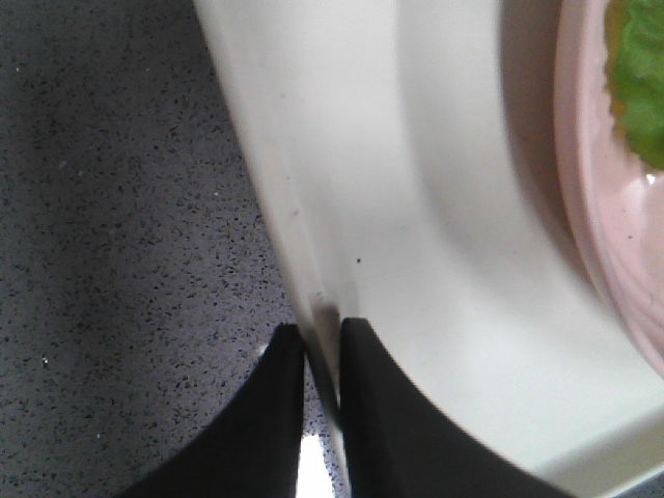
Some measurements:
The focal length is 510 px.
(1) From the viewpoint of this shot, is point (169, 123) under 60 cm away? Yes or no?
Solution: yes
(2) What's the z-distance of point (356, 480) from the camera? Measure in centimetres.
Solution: about 9.7 cm
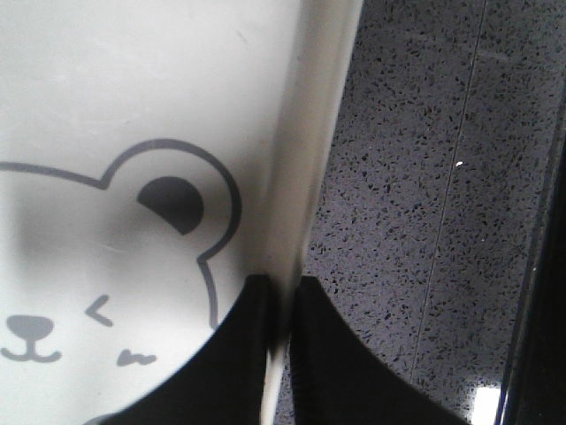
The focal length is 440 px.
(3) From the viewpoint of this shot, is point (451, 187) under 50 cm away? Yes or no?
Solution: yes
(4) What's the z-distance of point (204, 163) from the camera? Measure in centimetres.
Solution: about 12.0 cm
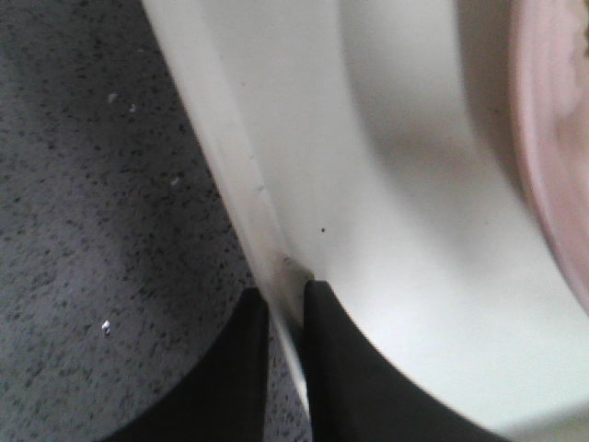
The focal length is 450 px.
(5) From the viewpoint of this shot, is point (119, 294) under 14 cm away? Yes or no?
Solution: no
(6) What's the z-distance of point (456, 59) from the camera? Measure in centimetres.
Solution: about 13.9 cm
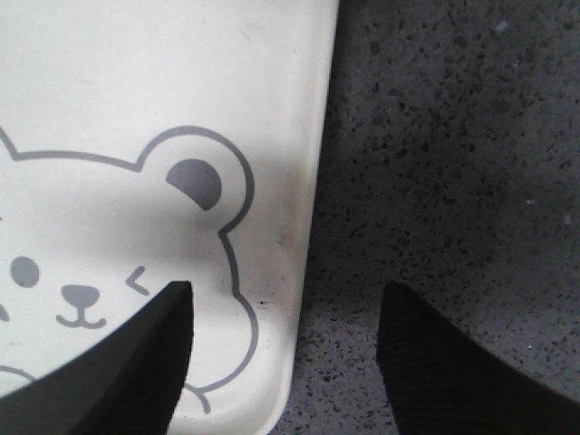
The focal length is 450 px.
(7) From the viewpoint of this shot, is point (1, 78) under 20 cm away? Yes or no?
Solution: yes
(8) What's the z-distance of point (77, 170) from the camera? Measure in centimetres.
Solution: about 13.9 cm
